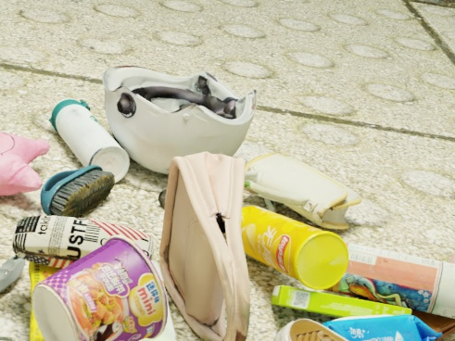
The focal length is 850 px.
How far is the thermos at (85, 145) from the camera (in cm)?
139.6
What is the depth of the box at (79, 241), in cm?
97.6
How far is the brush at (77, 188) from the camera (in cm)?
123.5
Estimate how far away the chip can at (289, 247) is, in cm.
109.9
